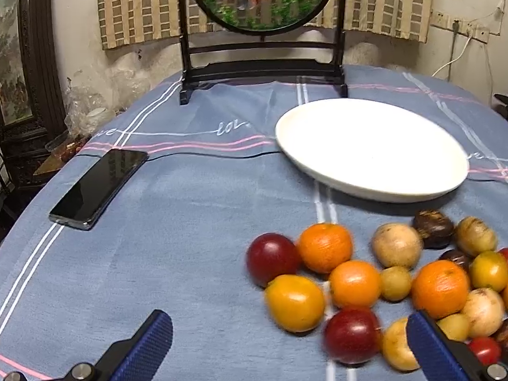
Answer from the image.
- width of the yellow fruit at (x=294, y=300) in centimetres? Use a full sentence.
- The physical width of the yellow fruit at (x=294, y=300) comes out to 3.6 cm.
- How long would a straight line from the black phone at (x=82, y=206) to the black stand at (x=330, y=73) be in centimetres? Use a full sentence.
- distance from the black phone at (x=82, y=206) to the black stand at (x=330, y=73) is roughly 56.2 cm
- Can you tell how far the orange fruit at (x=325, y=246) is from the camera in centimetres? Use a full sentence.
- Looking through the camera, the orange fruit at (x=325, y=246) is about 21.3 cm away.
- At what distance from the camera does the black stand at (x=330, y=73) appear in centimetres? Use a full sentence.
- The camera sees the black stand at (x=330, y=73) at a depth of 58.0 cm.
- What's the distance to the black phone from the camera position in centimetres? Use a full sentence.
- The camera sees the black phone at a depth of 27.4 cm.
